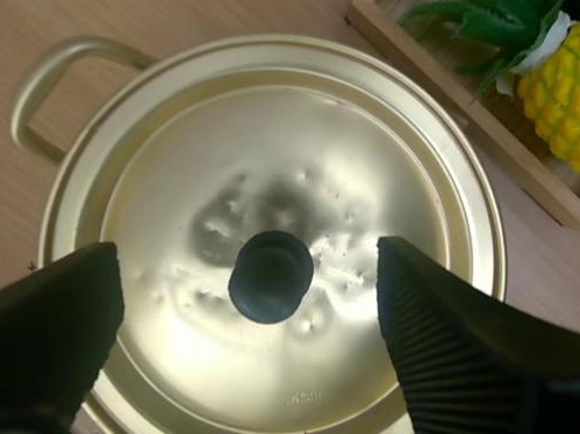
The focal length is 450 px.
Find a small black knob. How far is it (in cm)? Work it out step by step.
Position in the image: (270, 275)
Opposite edges: (234, 262), (307, 291)
Size in pixels = √((307 − 234)² + (291 − 262)²) = 79 px
Real size ≈ 2.5 cm
Depth = focal length × real size / size in pixels = 450 × 2.5 / 79 = 14.2 cm
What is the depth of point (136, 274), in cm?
17.0
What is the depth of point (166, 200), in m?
0.171
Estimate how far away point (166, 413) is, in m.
0.169
